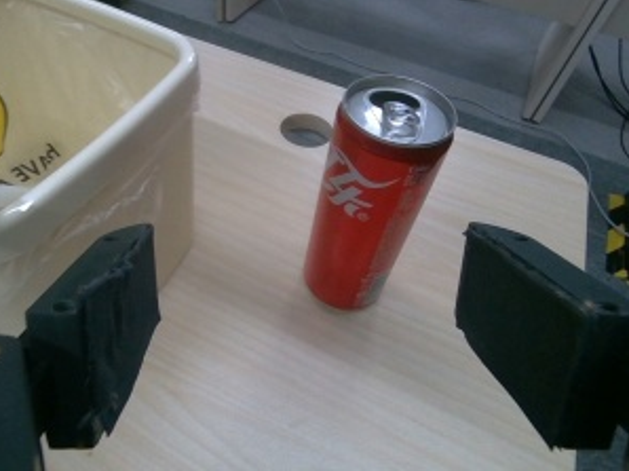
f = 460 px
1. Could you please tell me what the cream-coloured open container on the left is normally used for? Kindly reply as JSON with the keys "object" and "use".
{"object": "cream-coloured open container", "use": "holding items or rubbish"}
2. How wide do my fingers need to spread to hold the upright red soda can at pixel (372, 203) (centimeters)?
5.2 centimetres
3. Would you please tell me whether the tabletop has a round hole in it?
Yes, it does
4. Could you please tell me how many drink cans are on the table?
One can
